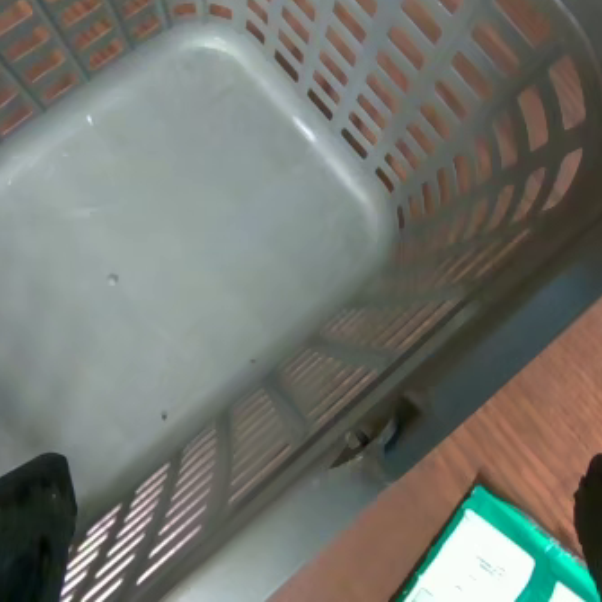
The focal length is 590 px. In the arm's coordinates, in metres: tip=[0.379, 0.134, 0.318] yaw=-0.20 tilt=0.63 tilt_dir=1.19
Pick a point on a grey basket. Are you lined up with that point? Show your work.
Grey basket: at (153, 286)
Going straight down, the gripper lands at: (262, 401)
Error right in the picture ≈ -0.078 m
Error up in the picture ≈ 0.078 m
Picture right, in the arm's axes = (cos(yaw), sin(yaw)) = (cos(-0.20), sin(-0.20)) = (0.980, -0.199)
Picture up, in the arm's axes = (-sin(yaw), cos(yaw)) = (0.199, 0.980)
Move = error right * picture right + error up * picture up = -0.078 * (0.980, -0.199) + 0.078 * (0.199, 0.980) = (-0.061, 0.092) m
New position = tip + move = (0.379, 0.134) + (-0.061, 0.092) = (0.318, 0.226) m
Length of the move = sqrt((-0.061)^2 + 0.092^2) = 0.110 m
Lined up (within 0.02 m)? 0.110 >= 0.02, so no
